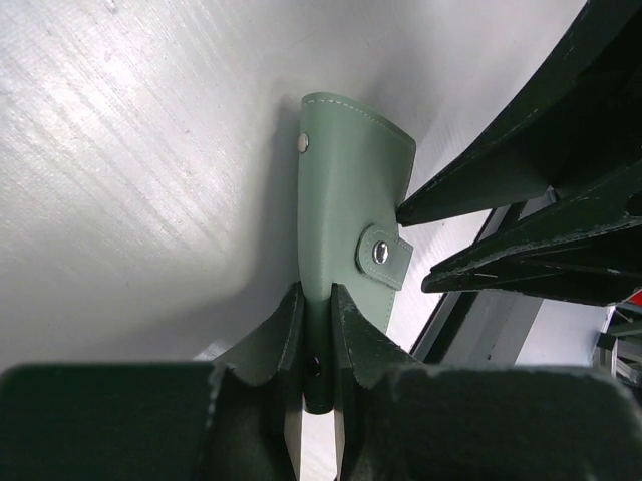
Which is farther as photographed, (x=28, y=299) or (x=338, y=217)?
(x=338, y=217)

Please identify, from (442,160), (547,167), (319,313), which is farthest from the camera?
(442,160)

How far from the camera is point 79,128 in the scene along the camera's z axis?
0.308ft

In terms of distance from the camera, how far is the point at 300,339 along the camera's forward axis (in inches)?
3.57

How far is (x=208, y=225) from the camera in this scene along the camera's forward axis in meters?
0.124

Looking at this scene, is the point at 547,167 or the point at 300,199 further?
the point at 547,167

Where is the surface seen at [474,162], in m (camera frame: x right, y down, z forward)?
(0.061, -0.034, 0.158)

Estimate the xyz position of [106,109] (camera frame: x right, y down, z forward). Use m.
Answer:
(-0.054, -0.034, 0.097)

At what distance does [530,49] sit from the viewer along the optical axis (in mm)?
275

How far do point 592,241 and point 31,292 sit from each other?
179 mm

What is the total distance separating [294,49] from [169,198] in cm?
6.7

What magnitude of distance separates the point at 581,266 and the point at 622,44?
0.075 m

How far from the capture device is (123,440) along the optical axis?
0.030 meters

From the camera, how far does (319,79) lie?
145mm

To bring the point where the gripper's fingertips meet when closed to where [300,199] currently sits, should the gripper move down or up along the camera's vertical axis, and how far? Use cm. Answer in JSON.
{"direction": "up", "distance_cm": 3.3}

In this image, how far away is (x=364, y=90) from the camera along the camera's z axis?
0.536 feet

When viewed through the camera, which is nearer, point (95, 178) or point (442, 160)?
point (95, 178)

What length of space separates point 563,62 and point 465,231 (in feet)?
0.428

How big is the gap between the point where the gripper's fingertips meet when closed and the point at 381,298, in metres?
0.041

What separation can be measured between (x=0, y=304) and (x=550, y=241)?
6.19 inches

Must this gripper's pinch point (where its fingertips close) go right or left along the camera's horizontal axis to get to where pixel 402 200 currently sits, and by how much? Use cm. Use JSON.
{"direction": "right", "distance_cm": 3.8}

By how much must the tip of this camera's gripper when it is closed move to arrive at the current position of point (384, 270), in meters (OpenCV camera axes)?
(0.028, -0.007, 0.023)

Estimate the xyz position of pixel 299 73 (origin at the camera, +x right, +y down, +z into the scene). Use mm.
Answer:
(-9, -61, 138)

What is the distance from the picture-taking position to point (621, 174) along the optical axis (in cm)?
12.0

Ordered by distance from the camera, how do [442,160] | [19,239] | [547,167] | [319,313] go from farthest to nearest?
[442,160]
[547,167]
[319,313]
[19,239]

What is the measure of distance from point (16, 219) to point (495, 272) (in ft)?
0.514

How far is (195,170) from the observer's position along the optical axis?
11.7cm
